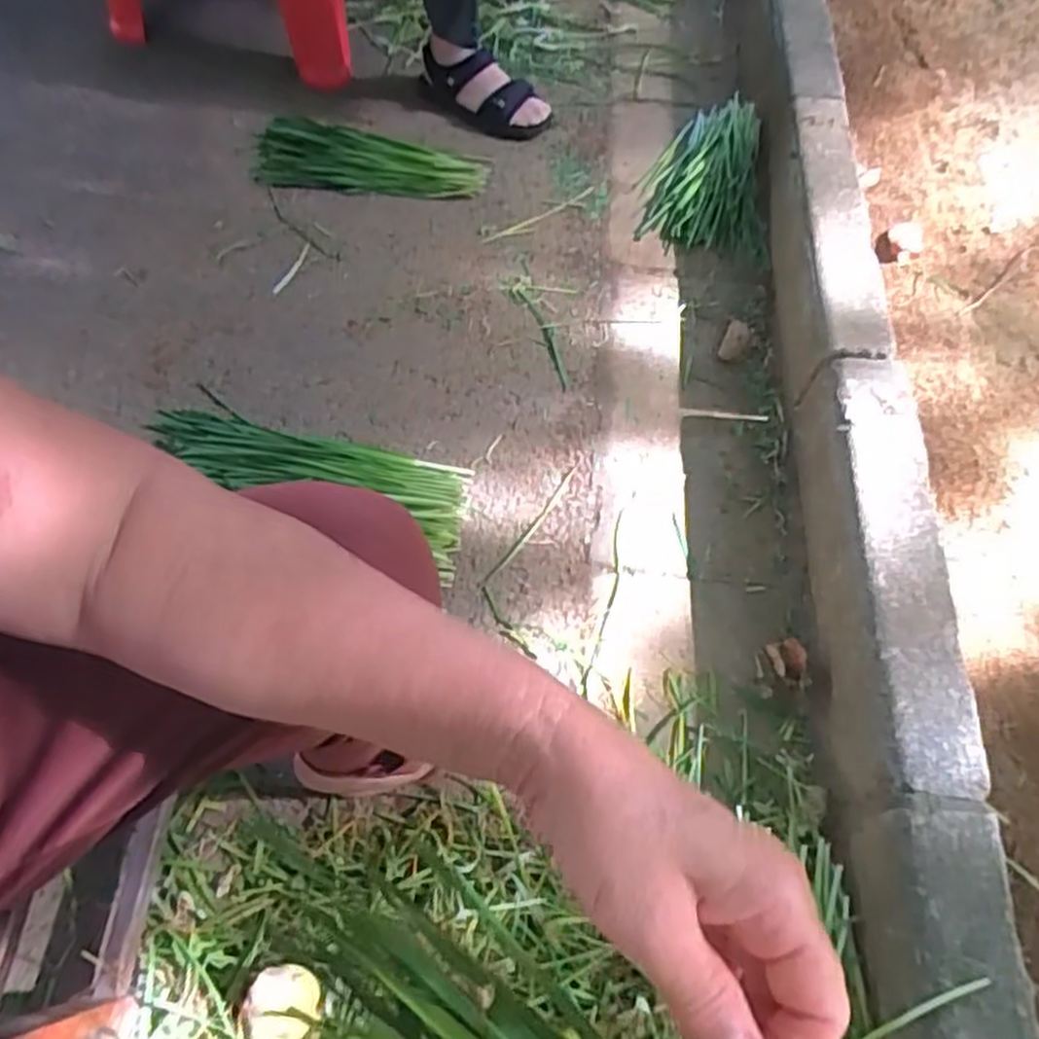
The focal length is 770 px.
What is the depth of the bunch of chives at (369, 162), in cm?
120.4
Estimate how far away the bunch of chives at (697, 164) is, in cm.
121.8
